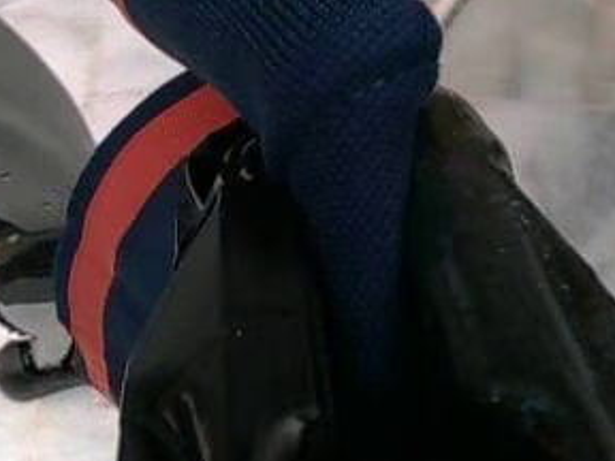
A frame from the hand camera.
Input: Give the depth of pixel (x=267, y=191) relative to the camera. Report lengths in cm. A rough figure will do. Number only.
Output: 7
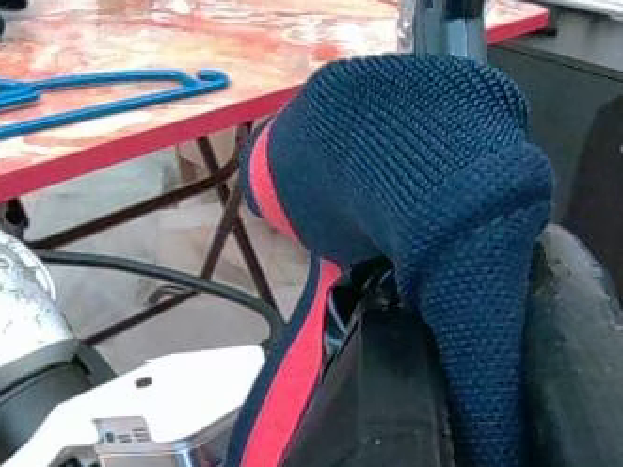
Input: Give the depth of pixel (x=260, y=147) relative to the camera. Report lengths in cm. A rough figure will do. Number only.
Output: 10
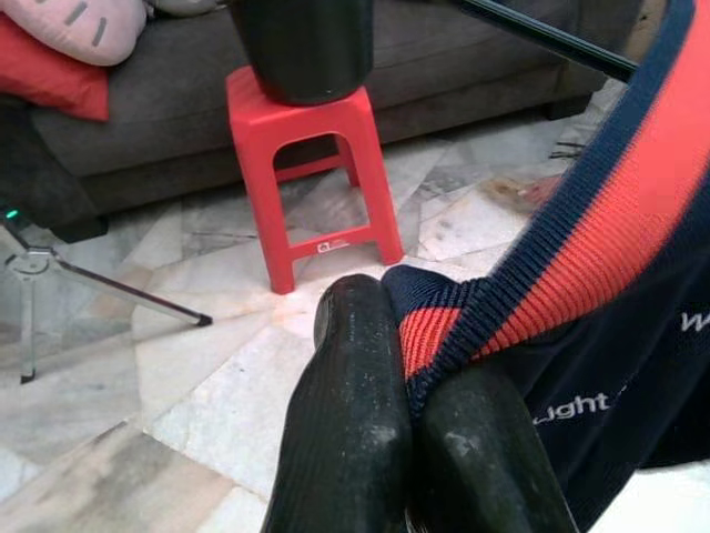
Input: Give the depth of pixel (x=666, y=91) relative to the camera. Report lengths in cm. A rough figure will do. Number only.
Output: 7
